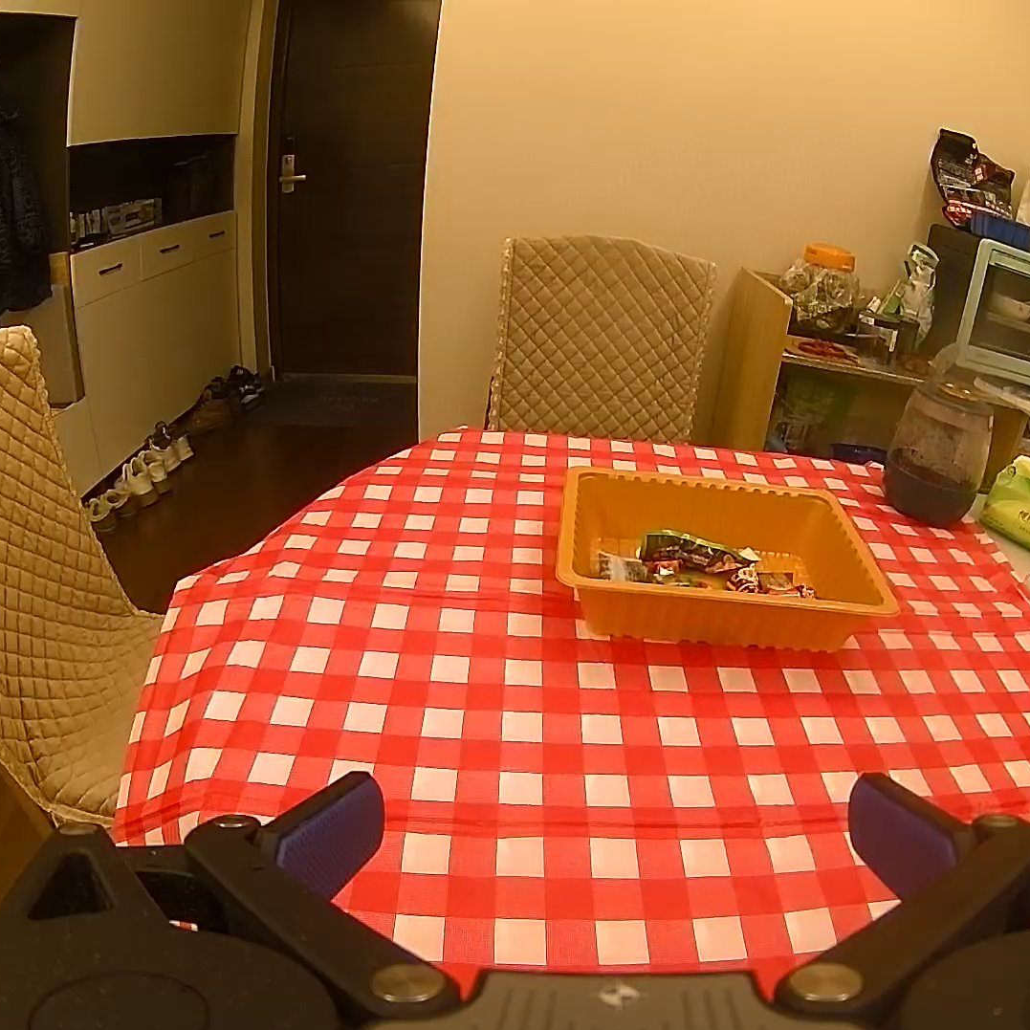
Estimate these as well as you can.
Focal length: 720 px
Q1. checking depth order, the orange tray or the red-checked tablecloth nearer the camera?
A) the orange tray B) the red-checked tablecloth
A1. B) the red-checked tablecloth

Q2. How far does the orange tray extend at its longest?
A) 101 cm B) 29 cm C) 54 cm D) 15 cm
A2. B) 29 cm

